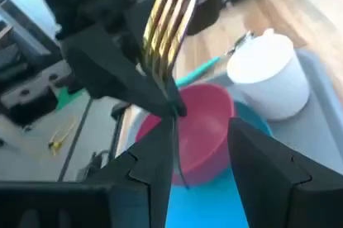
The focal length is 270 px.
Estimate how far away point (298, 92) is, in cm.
33.1
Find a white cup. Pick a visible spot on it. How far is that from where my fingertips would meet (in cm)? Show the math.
Where the fingertips would meet: pixel (201, 127), depth ≈ 10.9 cm
White cup: pixel (265, 83), depth ≈ 31.5 cm
Ahead = object depth − fingertip depth = 31.5 − 10.9 = 20.6 cm
Right of the fingertips ≈ 9.5 cm
Down from the fingertips ≈ -1.6 cm
Total distance = √(ahead² + right² + down²) = √(20.6² + 9.5² + (-1.6)²) = 22.7 cm
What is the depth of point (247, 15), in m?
0.61
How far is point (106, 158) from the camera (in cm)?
53.3
